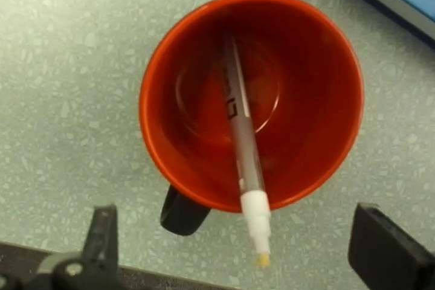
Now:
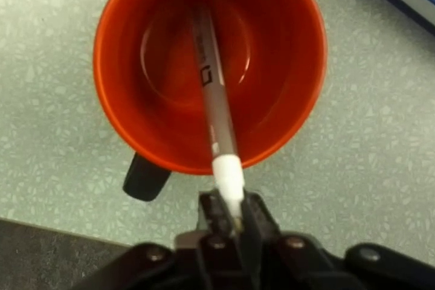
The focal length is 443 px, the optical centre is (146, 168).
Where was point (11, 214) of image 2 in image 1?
[44, 244]
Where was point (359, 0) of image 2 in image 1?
[384, 34]
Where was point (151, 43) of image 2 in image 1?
[184, 80]
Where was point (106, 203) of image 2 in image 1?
[138, 233]
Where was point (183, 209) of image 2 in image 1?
[214, 238]
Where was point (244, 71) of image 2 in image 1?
[273, 109]
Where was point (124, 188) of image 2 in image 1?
[159, 219]
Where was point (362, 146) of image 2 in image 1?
[390, 173]
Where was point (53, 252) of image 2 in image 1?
hidden
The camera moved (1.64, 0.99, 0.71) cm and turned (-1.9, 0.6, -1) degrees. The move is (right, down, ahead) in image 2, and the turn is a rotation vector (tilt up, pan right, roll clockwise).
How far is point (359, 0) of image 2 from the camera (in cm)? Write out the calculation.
In image 1: (384, 34)
Lens distortion: small
Without the rotation = (384, 34) rotated by (1.9, -0.6, 1) degrees = (383, 23)
Disparity in x = 383 − 359 = 24 px
Pixels from centre = 383 − 146 = 237 px
Depth = (focal length × move right − pixels from centre × move ahead) ÷ disparity = (443 × 1.64 − 237 × 0.71) ÷ 24 = (726.52 − 168.27) ÷ 24 = 558.25 ÷ 24 = 23.3 cm
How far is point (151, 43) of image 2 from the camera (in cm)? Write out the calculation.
In image 1: (184, 80)
Lens distortion: small
Without the rotation = (184, 80) rotated by (1.9, -0.6, 1) degrees = (181, 65)
Disparity in x = 181 − 151 = 30 px
Pixels from centre = 181 − 146 = 35 px
Depth = (focal length × move right − pixels from centre × move ahead) ÷ disparity = (443 × 1.64 − 35 × 0.71) ÷ 30 = (726.52 − 24.85) ÷ 30 = 701.67 ÷ 30 = 23.4 cm
